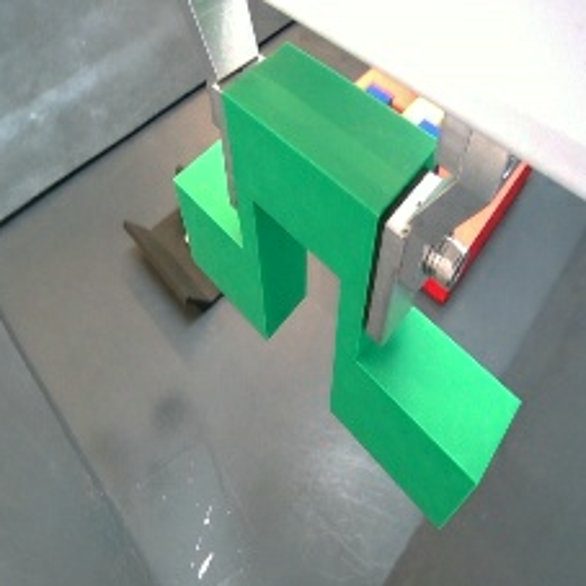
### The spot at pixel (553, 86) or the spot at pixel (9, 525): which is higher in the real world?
The spot at pixel (553, 86).

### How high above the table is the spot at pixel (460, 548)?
0.044 m.

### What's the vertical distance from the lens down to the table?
0.368 m.

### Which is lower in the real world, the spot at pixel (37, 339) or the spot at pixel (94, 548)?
The spot at pixel (37, 339).

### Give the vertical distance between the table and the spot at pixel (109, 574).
0.024 m.

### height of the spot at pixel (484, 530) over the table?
0.051 m.

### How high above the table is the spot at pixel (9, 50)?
0.098 m.

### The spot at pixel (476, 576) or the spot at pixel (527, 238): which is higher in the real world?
The spot at pixel (476, 576).

